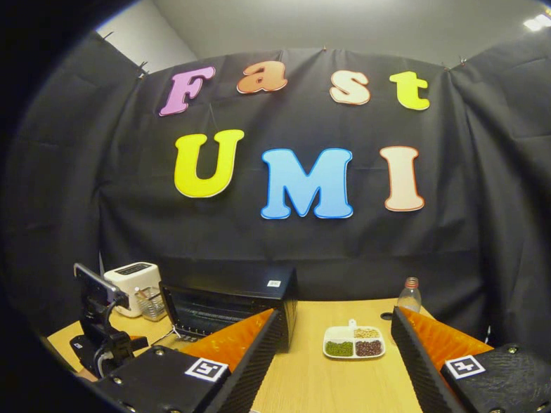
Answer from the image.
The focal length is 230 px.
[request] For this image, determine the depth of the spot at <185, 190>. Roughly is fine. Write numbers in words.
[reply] eighty-eight centimetres
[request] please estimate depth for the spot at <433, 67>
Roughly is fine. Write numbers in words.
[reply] seventy-five centimetres
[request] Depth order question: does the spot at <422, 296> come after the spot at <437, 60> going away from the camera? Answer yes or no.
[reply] no
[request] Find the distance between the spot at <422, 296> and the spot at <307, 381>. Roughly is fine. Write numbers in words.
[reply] fifty-nine centimetres
